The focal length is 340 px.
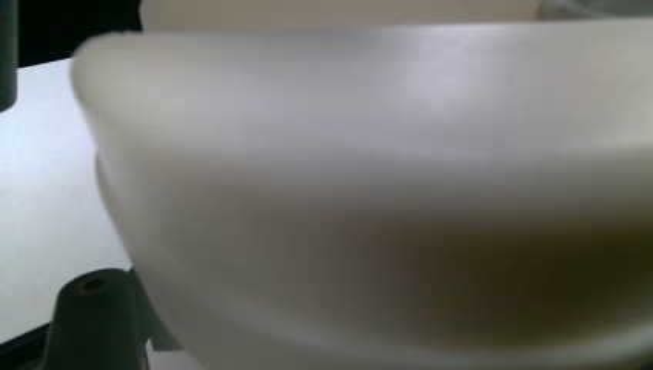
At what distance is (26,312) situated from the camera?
0.13m

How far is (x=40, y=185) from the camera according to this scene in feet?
0.62

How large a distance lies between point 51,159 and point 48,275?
0.10 m

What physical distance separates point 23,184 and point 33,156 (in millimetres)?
30

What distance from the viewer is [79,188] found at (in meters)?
0.19

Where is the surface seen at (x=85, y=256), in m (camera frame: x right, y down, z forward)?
(-0.109, 0.033, 0.151)

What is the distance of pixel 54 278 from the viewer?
142 millimetres

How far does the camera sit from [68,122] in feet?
0.80

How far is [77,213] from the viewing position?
0.17 metres

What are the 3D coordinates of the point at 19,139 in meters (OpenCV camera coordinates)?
(-0.207, -0.030, 0.224)

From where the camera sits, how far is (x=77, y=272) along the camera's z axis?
0.14 m

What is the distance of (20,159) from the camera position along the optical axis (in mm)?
207

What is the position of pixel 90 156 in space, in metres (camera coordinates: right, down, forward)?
(-0.150, -0.018, 0.211)

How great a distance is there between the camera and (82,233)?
162 mm
